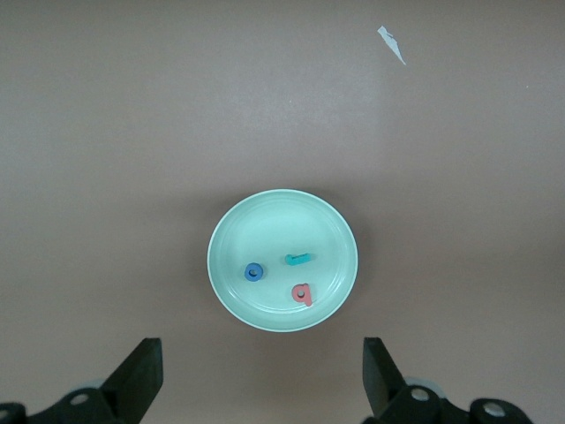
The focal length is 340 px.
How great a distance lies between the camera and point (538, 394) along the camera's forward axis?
526mm

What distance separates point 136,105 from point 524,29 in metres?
0.49

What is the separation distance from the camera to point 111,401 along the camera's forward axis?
0.363 feet

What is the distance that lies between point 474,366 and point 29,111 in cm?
71.4

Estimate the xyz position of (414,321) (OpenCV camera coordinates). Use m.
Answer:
(0.189, 0.155, 0.498)

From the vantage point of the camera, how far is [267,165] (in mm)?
449

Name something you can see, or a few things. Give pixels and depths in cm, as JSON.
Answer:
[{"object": "green plate", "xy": [234, 230], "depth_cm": 45.6}]

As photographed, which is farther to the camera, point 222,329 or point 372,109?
point 222,329

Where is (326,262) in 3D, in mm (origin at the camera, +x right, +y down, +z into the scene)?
(56, 64, 472)

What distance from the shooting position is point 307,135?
442 mm

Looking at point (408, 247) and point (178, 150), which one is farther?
point (408, 247)

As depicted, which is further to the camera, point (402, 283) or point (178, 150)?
point (402, 283)

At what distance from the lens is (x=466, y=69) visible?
427 mm

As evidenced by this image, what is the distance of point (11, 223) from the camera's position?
45.9 centimetres

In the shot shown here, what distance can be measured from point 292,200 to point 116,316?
30.4 centimetres

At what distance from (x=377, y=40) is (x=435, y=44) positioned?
0.07m

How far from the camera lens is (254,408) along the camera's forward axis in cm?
52.5

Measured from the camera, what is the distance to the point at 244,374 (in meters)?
0.51
